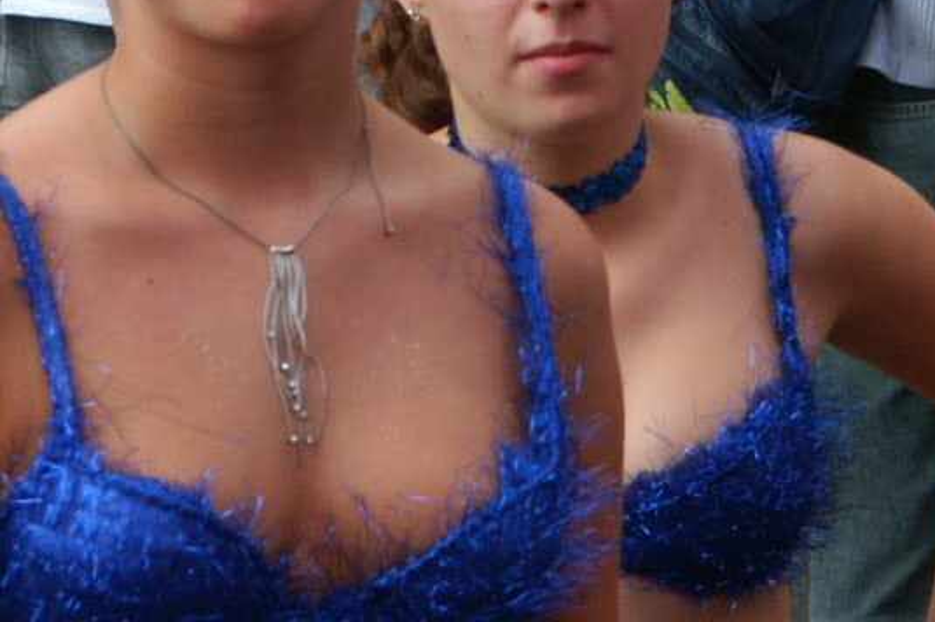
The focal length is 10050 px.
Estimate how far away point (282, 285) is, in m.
4.750
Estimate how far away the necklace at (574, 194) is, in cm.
538.0
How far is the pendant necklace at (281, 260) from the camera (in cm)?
482.0
